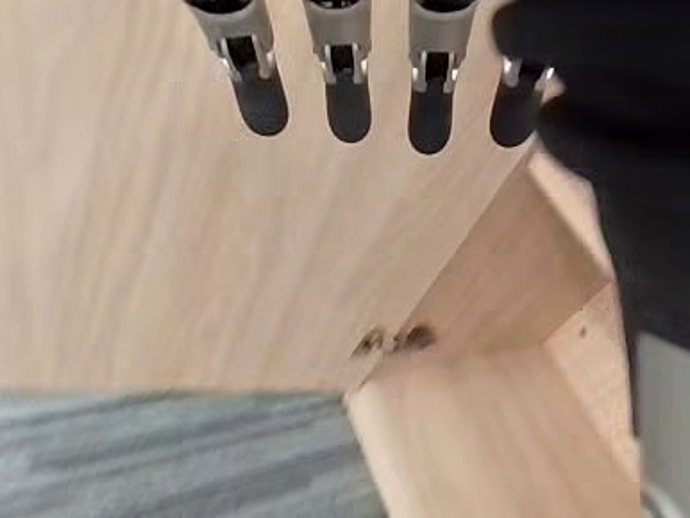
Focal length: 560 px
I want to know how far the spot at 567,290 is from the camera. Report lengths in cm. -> ~59.3 cm
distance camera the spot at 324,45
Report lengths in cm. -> ~17.0 cm
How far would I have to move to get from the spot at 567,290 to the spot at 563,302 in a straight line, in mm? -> ~29 mm
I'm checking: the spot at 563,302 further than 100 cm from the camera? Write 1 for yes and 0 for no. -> 0
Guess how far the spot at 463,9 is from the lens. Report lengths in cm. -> ~15.2 cm
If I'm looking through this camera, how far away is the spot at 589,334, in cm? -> ~64.3 cm
